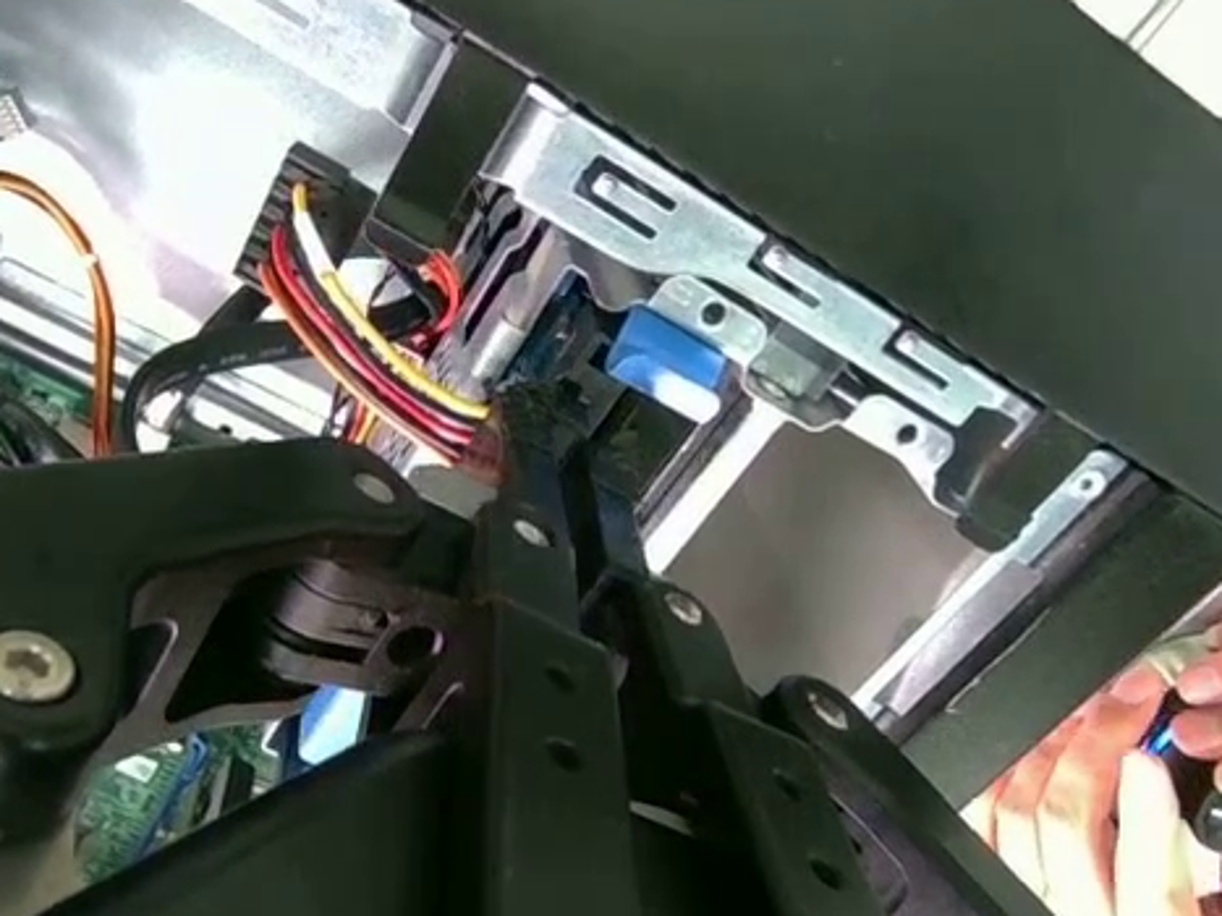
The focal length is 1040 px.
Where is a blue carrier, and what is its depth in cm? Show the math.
Location: (668, 352)
Opposite edges: (615, 334), (718, 390)
Apparent size = sqrt((718 - 615)^2 + (390 - 334)^2) = 117 px
Physical size: about 1.6 cm
Depth = focal length * physical size / apparent size = 1040 * 1.6 / 117 = 14.2 cm
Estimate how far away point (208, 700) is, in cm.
10.4
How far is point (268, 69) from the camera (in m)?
0.27
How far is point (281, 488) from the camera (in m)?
0.10
